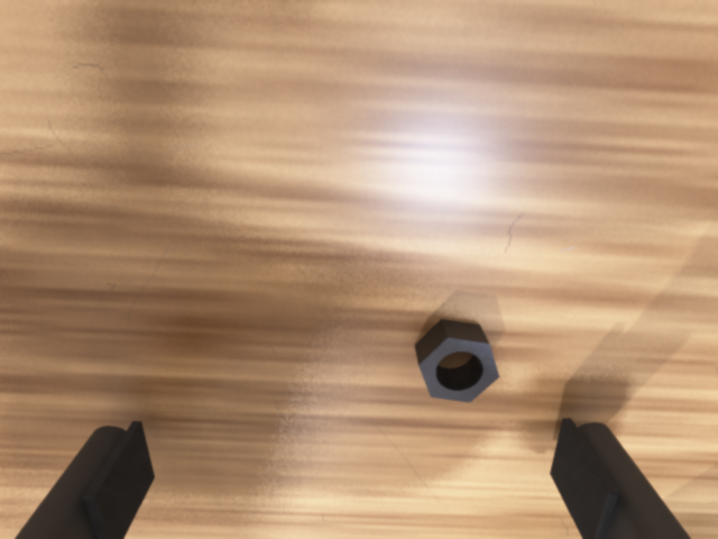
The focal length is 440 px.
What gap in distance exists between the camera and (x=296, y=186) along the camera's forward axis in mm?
90

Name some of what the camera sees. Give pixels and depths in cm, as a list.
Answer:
- nut [460,376]: 10.4 cm

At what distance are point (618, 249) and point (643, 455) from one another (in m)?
0.06

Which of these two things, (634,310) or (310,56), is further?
(634,310)

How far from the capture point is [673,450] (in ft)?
0.39

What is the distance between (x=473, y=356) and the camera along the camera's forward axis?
0.10 m

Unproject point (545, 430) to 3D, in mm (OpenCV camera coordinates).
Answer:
(49, 42, 115)

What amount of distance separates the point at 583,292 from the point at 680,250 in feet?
0.07

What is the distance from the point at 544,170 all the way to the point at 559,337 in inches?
1.59

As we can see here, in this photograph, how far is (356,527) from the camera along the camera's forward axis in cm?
12.9

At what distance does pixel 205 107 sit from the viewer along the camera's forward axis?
84 mm

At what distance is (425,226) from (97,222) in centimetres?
6.9

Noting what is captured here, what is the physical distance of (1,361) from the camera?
0.11 m

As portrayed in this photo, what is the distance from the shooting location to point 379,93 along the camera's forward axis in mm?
83

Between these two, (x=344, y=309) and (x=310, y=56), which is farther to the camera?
(x=344, y=309)

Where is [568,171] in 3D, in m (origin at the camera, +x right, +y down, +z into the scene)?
(0.042, -0.020, 0.089)

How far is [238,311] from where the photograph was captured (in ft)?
0.33
